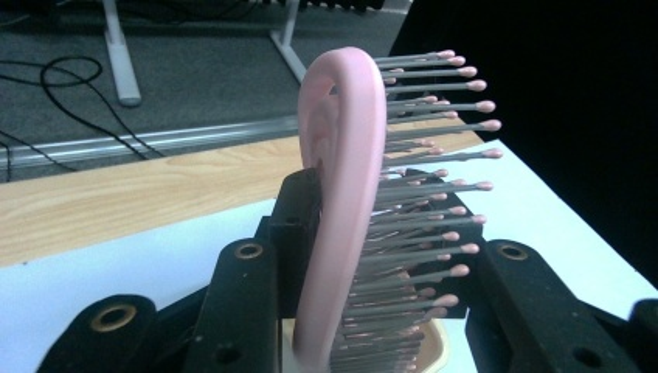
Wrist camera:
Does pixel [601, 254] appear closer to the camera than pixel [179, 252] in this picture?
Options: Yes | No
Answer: No
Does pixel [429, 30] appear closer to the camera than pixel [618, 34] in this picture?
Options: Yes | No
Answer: No
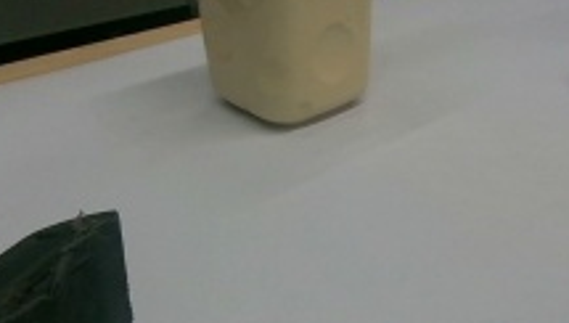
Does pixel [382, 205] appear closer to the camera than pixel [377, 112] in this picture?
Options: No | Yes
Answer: Yes
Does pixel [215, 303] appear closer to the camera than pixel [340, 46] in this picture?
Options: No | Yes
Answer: Yes
